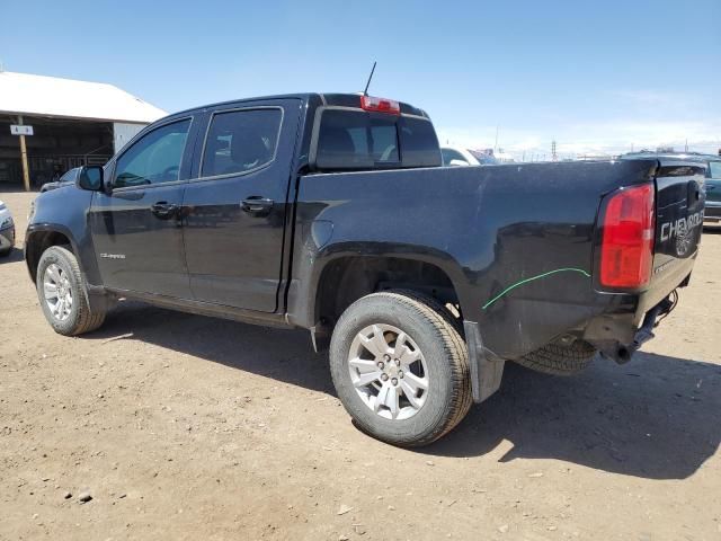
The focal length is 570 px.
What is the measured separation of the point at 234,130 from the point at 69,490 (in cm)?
237

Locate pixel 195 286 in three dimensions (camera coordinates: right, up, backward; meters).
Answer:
(-1.17, -0.12, -4.02)

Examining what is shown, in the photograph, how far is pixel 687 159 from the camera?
3.06 m

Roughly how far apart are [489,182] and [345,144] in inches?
54.7

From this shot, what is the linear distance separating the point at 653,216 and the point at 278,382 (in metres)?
2.72

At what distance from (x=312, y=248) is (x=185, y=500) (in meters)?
1.47

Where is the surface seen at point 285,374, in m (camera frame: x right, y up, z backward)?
(-0.56, -0.78, -4.27)

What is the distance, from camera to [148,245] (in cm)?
427

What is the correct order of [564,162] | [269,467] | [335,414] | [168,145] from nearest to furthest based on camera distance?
[564,162], [269,467], [335,414], [168,145]

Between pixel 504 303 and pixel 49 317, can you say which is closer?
pixel 504 303

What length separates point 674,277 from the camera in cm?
294

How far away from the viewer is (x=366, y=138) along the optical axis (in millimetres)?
3986

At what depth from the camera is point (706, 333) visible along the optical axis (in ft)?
16.8

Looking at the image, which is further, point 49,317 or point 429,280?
point 49,317

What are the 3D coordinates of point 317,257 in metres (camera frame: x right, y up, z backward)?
(-0.25, 0.07, -3.28)

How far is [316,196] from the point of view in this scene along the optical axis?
3.28m

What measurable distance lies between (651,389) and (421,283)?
6.21 feet

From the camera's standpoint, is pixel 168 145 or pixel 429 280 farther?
pixel 168 145

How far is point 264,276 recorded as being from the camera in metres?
3.60

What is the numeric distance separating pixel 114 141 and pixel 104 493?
30156 mm

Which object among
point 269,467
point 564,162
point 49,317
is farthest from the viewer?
point 49,317

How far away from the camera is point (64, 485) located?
2773 mm

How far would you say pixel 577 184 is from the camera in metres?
2.43
